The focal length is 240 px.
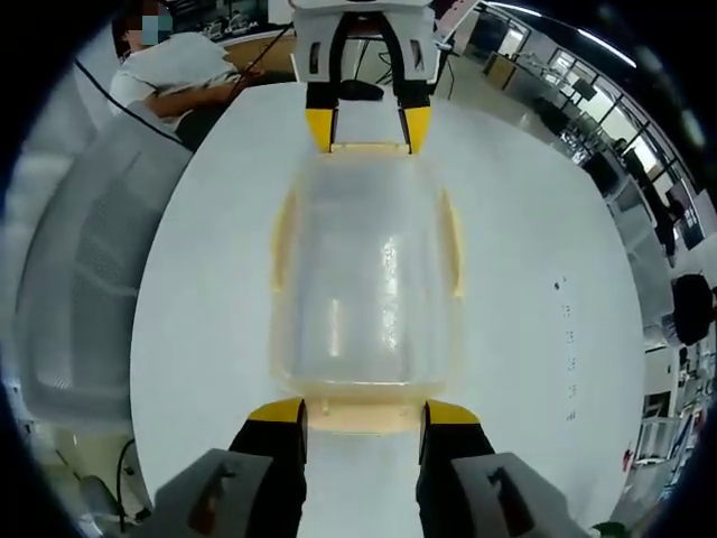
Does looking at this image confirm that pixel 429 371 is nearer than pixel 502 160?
Yes

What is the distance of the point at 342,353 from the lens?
0.212m

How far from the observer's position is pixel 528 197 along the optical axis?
33.5cm

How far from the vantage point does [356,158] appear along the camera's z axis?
0.171 meters

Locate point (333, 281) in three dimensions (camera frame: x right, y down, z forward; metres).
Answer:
(-0.026, -0.005, 0.232)

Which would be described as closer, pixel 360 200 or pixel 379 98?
pixel 360 200

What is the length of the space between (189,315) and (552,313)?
470 millimetres

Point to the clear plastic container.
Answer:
(364, 280)

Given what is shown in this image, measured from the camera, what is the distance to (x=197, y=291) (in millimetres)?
213

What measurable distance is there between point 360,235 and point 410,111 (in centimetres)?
14.2

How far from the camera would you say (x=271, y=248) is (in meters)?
0.240

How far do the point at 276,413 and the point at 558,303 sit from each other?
38.8 cm

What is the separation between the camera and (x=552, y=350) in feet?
0.793

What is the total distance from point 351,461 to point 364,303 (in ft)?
0.519

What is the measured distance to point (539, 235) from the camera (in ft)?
1.003

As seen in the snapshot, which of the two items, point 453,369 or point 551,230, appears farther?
point 551,230

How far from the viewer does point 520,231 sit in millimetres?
299

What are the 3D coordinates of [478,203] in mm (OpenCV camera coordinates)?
(176, -123, 302)
